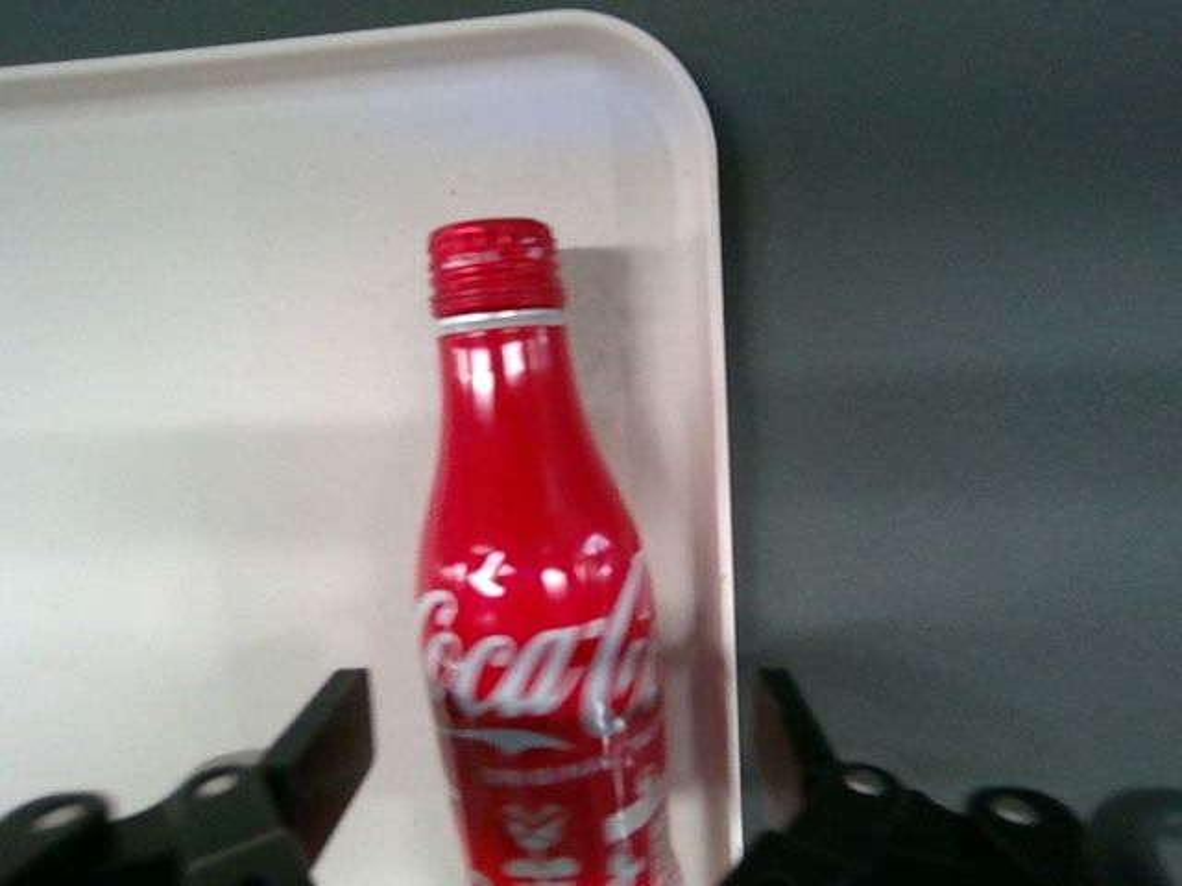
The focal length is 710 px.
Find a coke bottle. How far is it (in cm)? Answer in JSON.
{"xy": [538, 608], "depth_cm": 13.7}
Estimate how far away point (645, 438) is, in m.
0.184
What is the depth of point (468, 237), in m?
0.139
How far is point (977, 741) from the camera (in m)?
0.188
